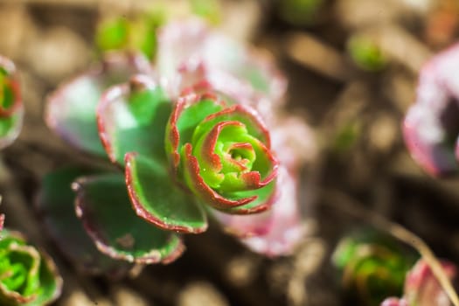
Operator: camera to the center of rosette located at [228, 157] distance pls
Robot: 127mm
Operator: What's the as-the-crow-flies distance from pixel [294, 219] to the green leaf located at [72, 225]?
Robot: 36mm
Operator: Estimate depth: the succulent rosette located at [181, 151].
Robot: 130mm
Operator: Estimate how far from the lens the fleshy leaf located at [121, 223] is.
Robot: 135mm
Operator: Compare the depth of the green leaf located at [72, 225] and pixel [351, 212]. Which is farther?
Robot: pixel [351, 212]
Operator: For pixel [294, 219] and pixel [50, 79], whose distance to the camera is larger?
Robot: pixel [50, 79]
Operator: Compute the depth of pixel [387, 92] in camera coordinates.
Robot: 186mm
